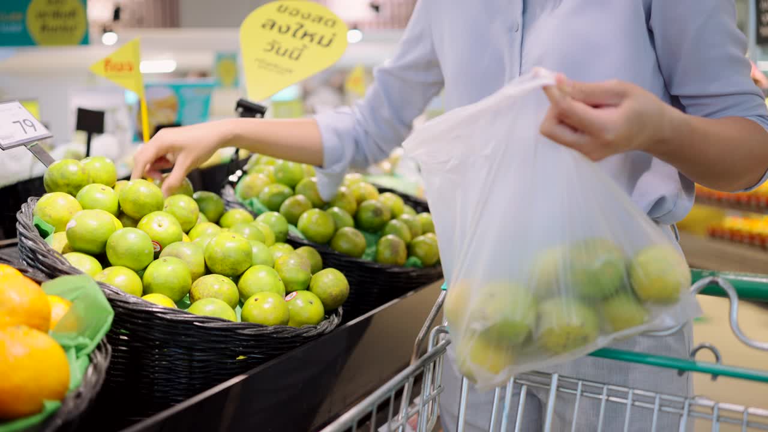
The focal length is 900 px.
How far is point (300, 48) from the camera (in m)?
1.692
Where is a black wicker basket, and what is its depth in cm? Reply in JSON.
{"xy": [169, 338], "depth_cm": 114.3}
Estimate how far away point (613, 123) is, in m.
0.897
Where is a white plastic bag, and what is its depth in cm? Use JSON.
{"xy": [537, 242], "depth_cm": 93.8}
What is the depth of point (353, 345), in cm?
135.1
